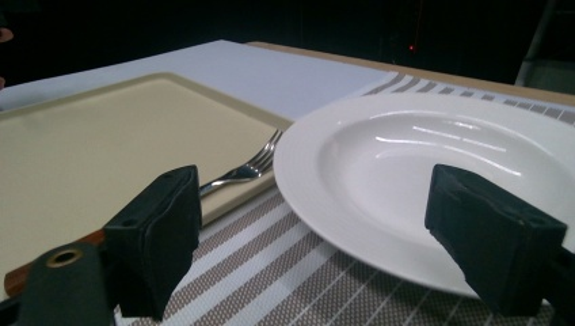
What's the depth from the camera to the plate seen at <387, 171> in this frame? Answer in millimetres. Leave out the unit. 229
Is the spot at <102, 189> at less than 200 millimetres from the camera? Nope.
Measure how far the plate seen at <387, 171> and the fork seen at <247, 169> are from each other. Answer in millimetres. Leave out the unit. 112
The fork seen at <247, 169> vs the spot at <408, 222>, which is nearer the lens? spot at <408, 222>
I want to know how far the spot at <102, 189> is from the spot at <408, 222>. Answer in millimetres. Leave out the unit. 239
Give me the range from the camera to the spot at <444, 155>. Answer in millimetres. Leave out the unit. 237
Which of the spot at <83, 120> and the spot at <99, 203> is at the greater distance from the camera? spot at <83, 120>
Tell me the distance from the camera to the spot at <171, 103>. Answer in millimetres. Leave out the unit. 398
